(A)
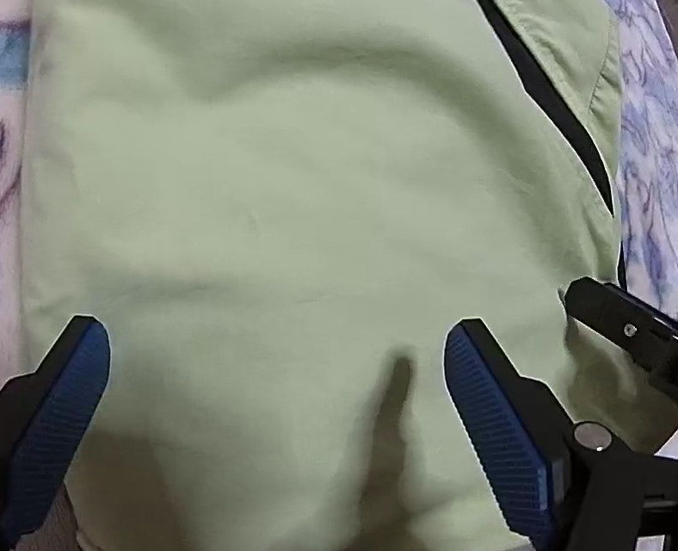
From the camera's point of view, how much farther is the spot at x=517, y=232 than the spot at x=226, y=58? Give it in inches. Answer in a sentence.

Seen from the camera, the spot at x=517, y=232 lies further off than the spot at x=226, y=58 by about 2.6 inches.

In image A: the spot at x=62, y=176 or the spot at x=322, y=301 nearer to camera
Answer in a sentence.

From the camera's viewpoint, the closer of the spot at x=62, y=176 and the spot at x=322, y=301 is the spot at x=62, y=176.

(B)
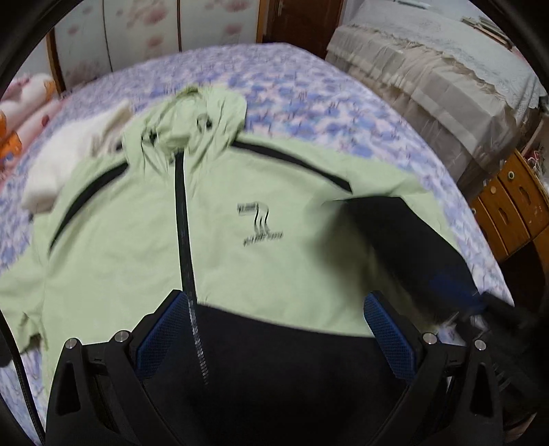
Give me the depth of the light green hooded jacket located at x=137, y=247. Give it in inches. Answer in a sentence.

The range from the camera to the light green hooded jacket located at x=137, y=247 is 9.6 inches.

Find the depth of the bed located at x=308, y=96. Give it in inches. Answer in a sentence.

From the look of it, the bed located at x=308, y=96 is 19.4 inches from the camera.

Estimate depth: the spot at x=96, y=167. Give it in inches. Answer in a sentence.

The estimated depth of the spot at x=96, y=167 from the camera is 10.1 inches.

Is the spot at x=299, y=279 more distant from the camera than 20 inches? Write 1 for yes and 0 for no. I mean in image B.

0

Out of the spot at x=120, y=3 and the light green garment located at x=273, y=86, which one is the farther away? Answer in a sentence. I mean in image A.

Depth comparison of the spot at x=120, y=3 and the light green garment located at x=273, y=86: the farther is the light green garment located at x=273, y=86.

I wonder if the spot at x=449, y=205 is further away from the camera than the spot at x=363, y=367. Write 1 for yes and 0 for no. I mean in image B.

1

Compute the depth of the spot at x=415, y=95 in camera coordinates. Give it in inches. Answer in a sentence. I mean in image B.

Relative to the camera, the spot at x=415, y=95 sits at a depth of 28.3 inches.

